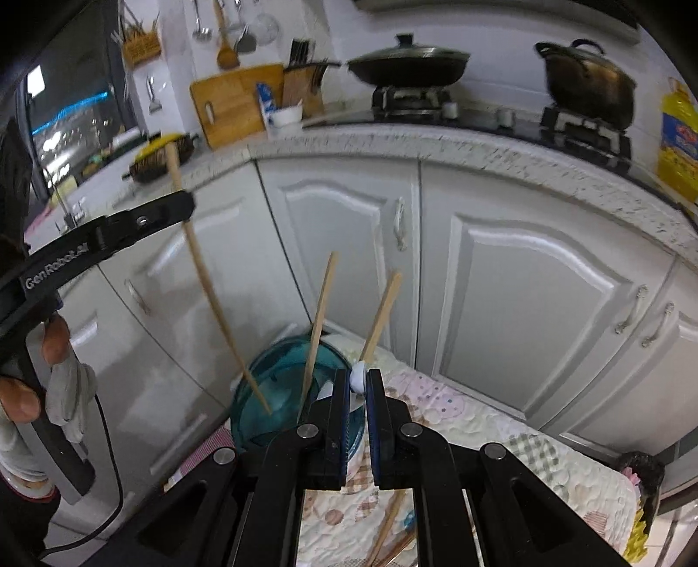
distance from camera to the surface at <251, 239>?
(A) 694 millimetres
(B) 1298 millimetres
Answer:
(A)
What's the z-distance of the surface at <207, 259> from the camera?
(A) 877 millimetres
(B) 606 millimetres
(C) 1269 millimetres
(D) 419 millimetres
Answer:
(B)
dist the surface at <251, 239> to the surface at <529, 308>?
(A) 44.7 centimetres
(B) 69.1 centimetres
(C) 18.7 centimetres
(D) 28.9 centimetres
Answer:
(B)
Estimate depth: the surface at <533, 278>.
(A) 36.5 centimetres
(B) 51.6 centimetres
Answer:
(A)
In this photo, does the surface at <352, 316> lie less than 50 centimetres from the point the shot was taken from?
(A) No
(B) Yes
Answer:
(A)
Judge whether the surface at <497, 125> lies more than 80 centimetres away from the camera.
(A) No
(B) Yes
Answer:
(A)
